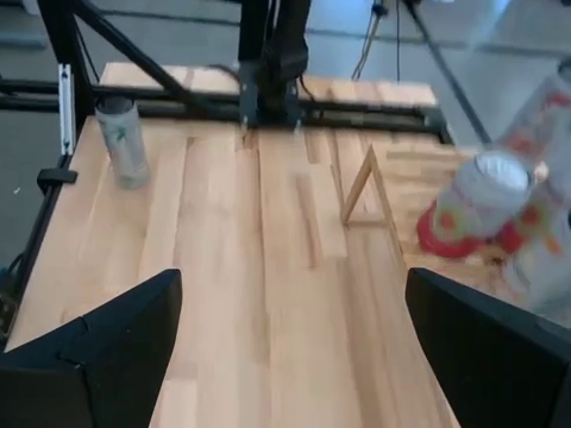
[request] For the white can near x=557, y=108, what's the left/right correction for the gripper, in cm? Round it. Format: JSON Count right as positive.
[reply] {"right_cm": 29}
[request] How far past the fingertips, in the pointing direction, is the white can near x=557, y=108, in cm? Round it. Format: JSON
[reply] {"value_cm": 31}
